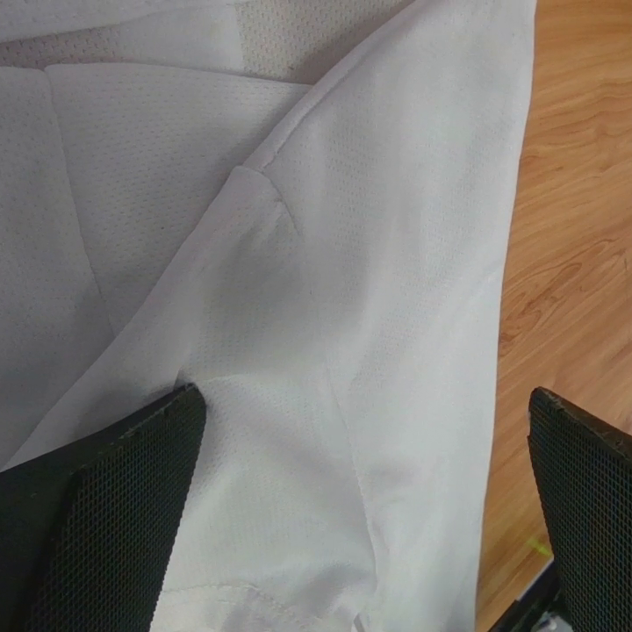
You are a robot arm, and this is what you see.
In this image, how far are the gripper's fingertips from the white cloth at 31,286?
About 8.0 cm.
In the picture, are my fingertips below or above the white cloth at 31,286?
Below.
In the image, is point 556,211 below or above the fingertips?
Above.
